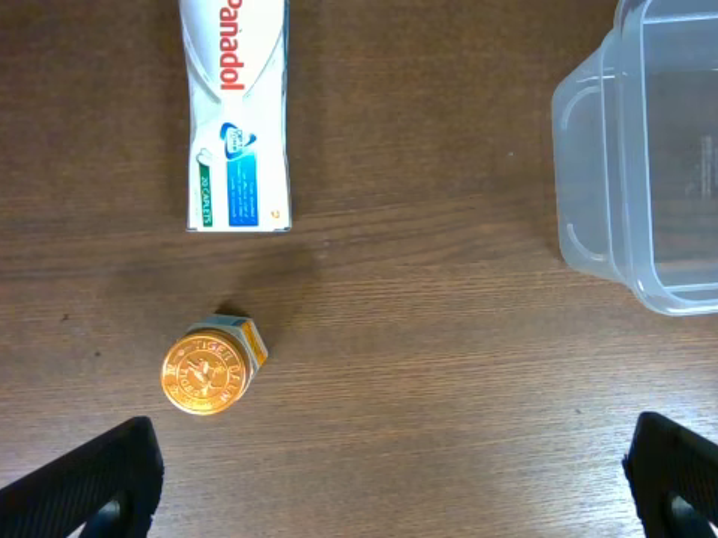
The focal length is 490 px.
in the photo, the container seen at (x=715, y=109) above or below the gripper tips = Above
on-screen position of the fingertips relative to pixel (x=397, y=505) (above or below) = Above
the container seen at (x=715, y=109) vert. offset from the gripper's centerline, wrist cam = Up: 3.2 centimeters
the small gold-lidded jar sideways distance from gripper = Left: 8.3 centimeters
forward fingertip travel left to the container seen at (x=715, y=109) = 23.1 centimeters
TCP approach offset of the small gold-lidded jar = 11.0 centimeters
